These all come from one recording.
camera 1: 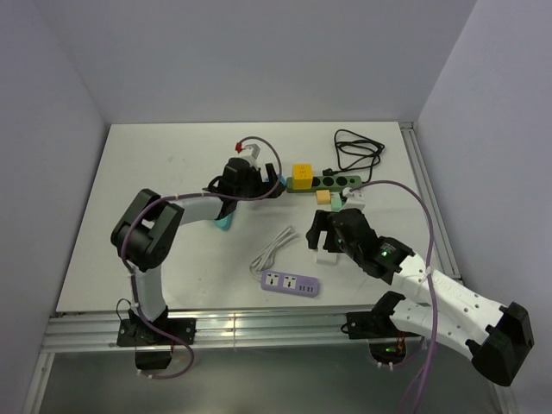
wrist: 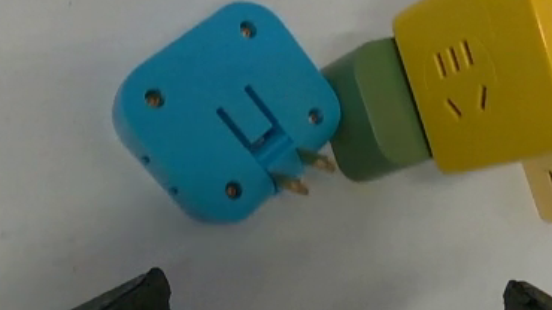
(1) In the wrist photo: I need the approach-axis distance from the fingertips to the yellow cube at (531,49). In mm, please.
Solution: 56
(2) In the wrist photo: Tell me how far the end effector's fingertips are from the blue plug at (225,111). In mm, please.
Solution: 73
